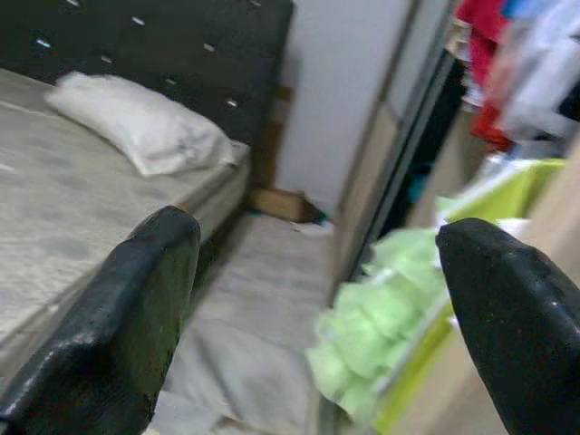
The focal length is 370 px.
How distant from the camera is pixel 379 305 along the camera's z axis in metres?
0.688

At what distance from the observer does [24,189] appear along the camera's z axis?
2.654 feet

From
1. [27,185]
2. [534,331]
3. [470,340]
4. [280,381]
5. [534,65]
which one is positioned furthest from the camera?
[280,381]

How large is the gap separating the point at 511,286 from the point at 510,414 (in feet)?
0.086

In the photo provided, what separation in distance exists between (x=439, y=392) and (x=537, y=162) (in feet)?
1.127

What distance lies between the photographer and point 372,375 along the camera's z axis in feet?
2.220

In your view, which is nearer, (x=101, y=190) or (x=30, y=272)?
(x=30, y=272)

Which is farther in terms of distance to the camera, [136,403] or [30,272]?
[30,272]

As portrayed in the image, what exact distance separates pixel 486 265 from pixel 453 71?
94.8cm

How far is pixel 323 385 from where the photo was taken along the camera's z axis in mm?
730

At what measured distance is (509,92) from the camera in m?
0.567

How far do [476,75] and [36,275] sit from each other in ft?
2.895

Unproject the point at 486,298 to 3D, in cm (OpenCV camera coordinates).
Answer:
(4.2, 1.8, 8.0)

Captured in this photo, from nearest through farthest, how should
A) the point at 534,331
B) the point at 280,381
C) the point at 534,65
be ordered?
the point at 534,331 → the point at 534,65 → the point at 280,381

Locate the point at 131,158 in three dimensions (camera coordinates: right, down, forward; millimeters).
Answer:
(-445, -156, 1029)

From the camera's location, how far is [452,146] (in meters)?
0.957

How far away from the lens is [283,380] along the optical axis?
3.304ft

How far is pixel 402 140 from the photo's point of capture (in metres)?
0.962

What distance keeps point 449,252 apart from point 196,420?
3.038ft

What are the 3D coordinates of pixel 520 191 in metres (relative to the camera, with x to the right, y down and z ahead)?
(0.301, -0.030, 0.488)

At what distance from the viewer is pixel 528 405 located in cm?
6.9

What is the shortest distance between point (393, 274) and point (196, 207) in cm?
56.0

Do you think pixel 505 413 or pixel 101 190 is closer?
pixel 505 413
